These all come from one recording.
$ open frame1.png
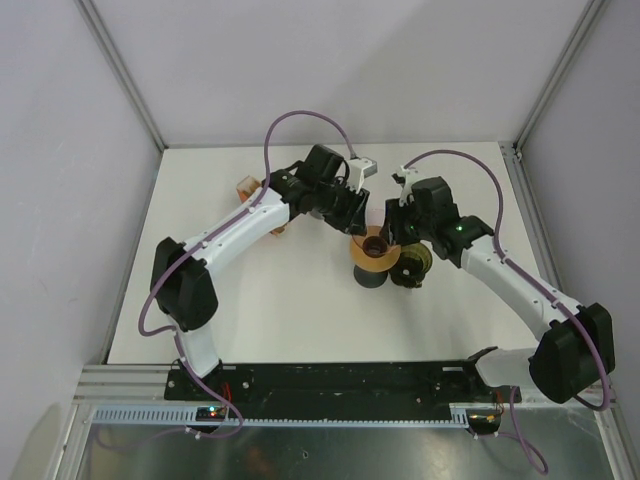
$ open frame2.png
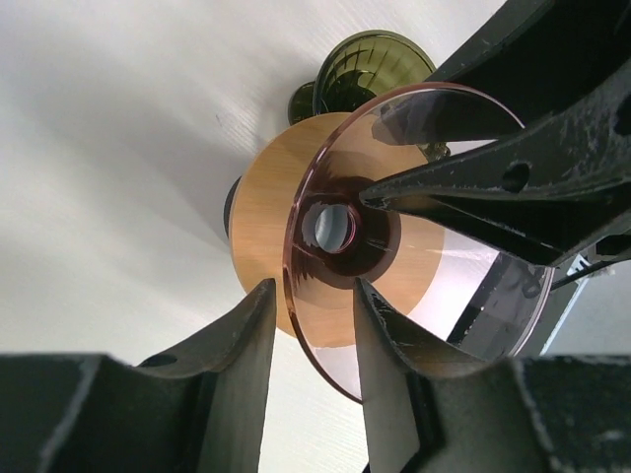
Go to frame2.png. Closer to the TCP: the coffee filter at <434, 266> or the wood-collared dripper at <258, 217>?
the wood-collared dripper
